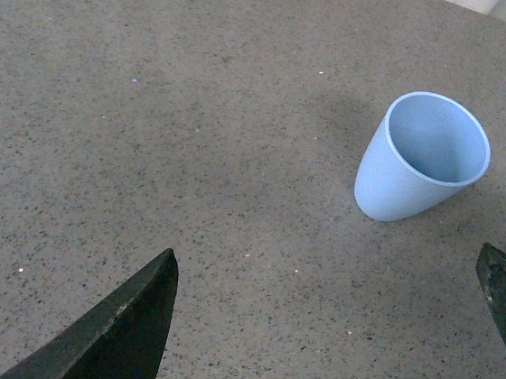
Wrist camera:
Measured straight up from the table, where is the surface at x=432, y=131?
~2.8 in
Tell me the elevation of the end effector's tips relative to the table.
~7.6 in
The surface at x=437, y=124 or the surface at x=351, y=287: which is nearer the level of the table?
The surface at x=351, y=287
